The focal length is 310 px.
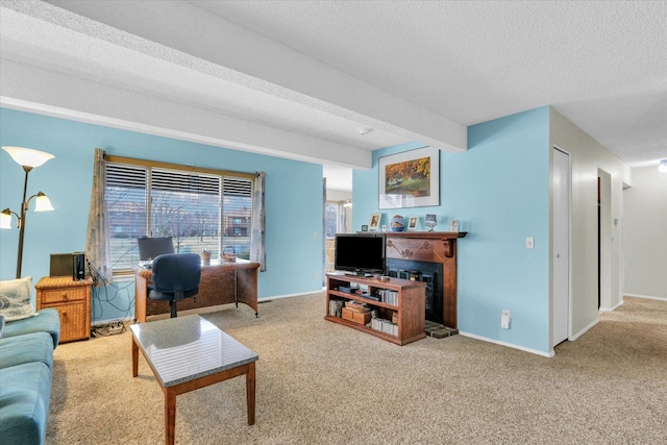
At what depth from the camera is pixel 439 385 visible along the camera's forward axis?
8.02ft

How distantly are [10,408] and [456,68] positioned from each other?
130 inches

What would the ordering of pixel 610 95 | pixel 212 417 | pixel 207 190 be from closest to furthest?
1. pixel 212 417
2. pixel 610 95
3. pixel 207 190

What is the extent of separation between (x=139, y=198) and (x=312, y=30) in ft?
11.4

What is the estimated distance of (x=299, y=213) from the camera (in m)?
5.76

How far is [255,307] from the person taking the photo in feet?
14.1

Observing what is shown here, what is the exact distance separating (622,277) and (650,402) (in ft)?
15.9

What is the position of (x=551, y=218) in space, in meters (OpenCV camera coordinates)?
(2.22, -0.04, 3.15)

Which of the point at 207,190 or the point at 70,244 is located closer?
the point at 70,244

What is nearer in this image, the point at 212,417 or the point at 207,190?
the point at 212,417

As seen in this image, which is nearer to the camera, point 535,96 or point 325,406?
point 325,406

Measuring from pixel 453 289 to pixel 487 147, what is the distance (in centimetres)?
174

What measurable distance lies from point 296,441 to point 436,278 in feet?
9.01

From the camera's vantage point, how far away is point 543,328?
310 centimetres

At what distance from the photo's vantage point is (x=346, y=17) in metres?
1.87

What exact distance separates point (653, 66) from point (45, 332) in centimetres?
502

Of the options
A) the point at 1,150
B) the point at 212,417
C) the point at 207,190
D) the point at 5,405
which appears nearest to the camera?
the point at 5,405

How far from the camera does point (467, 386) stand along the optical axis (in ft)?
7.98

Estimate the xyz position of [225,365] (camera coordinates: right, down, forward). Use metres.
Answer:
(-0.63, 0.83, 1.81)

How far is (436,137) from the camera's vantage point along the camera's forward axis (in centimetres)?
342

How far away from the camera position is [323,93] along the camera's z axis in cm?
242

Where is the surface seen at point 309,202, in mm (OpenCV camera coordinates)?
(-465, -376, 5871)

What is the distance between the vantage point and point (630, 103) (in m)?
3.08
